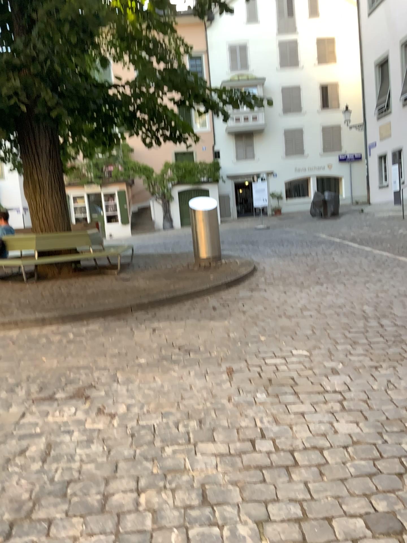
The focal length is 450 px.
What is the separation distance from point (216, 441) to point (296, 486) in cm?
50

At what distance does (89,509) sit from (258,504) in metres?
0.70

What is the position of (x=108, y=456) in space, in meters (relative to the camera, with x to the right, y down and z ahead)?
(-0.47, 0.94, 2.24)

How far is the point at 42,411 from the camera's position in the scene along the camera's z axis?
2.71m

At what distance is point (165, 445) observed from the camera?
2314mm

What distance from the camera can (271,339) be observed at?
150 inches

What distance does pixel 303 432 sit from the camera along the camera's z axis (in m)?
2.39

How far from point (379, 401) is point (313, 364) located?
61cm

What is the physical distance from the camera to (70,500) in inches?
75.9

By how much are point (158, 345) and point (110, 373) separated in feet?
2.03

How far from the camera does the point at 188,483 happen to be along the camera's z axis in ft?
6.64

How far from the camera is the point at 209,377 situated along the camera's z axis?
3.10 metres

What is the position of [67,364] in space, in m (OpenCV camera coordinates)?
(-1.02, 0.75, 3.41)

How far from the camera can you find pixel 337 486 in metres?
1.98

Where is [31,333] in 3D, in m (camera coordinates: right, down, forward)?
(-1.59, 0.63, 4.20)

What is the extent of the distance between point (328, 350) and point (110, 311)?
2.30 m

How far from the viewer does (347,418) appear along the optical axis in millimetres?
2523
